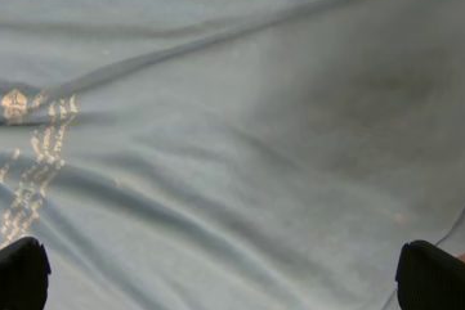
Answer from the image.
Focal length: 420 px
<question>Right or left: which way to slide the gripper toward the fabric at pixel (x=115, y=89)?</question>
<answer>left</answer>
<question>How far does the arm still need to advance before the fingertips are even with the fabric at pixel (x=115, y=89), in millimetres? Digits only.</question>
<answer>186</answer>
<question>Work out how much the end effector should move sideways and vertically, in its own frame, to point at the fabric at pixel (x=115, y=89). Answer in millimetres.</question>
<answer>left: 72 / down: 32</answer>
